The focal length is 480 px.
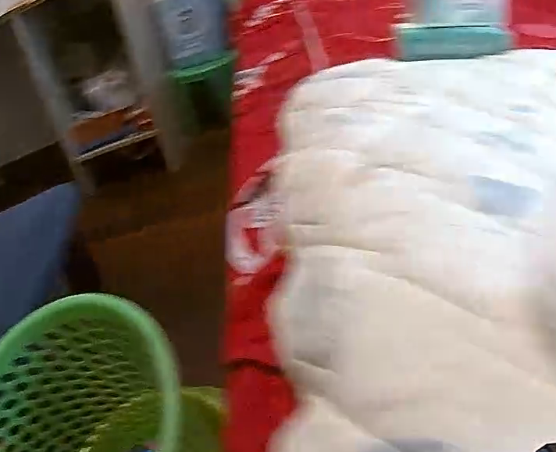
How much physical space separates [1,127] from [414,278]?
229.9 centimetres

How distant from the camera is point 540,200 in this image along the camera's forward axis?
286 mm

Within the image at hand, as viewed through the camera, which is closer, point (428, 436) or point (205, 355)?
point (428, 436)

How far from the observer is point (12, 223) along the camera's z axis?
70.1cm

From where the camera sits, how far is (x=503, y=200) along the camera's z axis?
0.286 metres

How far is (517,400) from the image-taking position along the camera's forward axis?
6.91 inches

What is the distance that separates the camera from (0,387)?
42.3 centimetres

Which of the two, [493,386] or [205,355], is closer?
[493,386]

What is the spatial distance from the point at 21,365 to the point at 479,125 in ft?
1.641

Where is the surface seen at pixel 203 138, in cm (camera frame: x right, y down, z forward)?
(-29.4, -34.5, 185.4)

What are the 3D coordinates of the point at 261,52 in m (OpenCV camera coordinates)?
(-0.044, -0.395, 1.046)

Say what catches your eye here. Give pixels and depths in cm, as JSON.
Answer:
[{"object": "teal box", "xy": [453, 21], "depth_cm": 58.1}]

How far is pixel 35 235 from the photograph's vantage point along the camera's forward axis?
0.649 m

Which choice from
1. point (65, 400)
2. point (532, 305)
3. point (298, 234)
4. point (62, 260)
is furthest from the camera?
point (62, 260)

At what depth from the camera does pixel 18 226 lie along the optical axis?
2.243 ft

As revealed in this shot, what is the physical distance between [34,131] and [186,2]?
0.954 meters

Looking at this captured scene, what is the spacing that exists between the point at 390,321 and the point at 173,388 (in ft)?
0.617

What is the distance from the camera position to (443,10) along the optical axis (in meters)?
0.574
